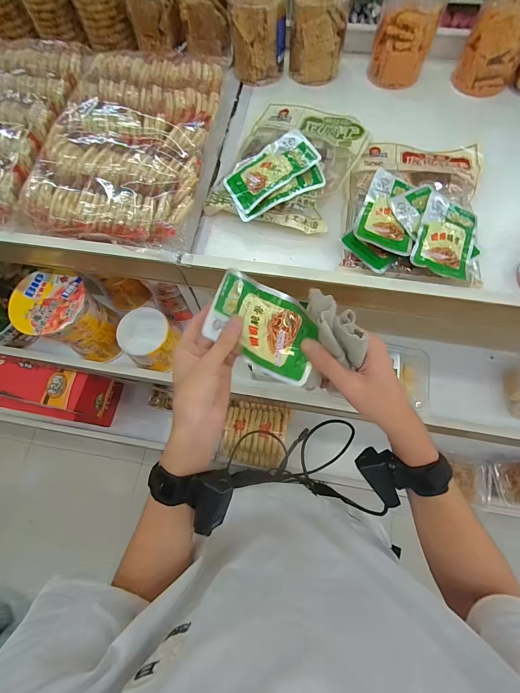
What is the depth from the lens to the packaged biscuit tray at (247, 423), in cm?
96.3
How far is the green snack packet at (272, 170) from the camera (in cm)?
51.0
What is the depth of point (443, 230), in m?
0.468
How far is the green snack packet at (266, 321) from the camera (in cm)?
35.5
